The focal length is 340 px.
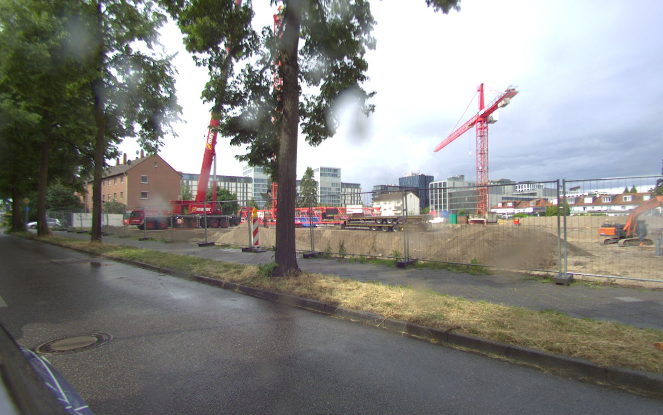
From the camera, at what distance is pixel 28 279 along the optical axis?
8.24m

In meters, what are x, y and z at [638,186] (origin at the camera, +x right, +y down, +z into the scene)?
(5.38, -0.33, 5.94)

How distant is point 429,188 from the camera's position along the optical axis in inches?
335

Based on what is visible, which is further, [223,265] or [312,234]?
[312,234]

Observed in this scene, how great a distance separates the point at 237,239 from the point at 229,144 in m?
27.0

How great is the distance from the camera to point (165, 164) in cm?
6447

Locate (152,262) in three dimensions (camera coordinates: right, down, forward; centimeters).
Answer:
(-535, 168, 1058)

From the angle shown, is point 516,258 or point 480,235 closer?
point 516,258

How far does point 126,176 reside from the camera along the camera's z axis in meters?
59.9

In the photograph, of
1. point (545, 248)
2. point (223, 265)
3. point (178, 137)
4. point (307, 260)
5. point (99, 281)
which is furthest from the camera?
point (545, 248)

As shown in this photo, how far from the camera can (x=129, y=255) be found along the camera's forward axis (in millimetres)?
12532

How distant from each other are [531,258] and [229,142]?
2625 cm

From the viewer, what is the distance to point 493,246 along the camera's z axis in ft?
92.0

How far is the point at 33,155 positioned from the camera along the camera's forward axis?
27.6m

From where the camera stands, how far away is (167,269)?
31.1ft

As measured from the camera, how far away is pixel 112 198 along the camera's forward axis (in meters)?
64.5

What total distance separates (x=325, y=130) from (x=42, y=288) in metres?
7.00

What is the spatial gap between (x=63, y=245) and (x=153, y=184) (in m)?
48.6

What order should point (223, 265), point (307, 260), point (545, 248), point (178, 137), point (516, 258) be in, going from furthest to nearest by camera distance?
point (545, 248) → point (516, 258) → point (178, 137) → point (307, 260) → point (223, 265)

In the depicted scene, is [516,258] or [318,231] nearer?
[318,231]

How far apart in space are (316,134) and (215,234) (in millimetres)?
37610

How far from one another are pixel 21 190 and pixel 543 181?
139 feet

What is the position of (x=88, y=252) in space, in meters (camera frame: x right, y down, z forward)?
(-9.93, 1.88, 14.39)
